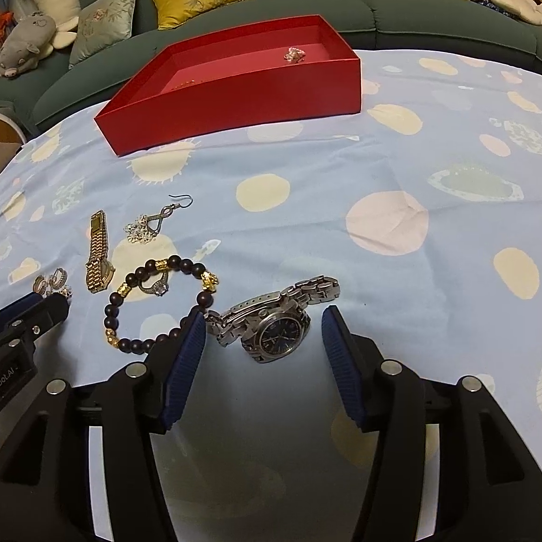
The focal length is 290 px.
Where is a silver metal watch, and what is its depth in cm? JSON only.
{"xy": [270, 324], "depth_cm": 11.4}
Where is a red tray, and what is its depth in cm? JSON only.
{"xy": [226, 79], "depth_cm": 19.4}
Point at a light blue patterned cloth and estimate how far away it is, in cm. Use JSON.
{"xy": [469, 209], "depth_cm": 13.7}
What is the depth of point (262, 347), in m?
0.115
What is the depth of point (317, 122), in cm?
21.4
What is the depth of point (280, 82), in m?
0.196
